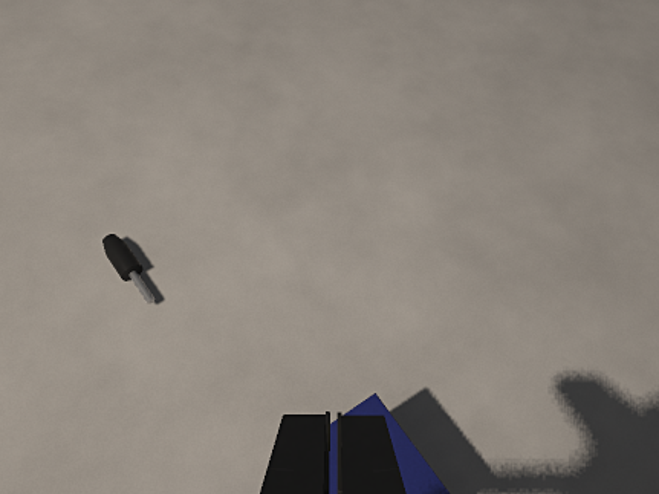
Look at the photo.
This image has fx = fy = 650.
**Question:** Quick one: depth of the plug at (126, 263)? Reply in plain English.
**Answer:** I'd estimate 0.294m.

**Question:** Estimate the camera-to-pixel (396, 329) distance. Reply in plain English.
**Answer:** It's 0.298m away.

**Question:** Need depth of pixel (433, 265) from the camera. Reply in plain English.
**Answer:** Pixel (433, 265) sits about 0.317m away.

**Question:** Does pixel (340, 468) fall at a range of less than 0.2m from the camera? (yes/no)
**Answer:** Yes

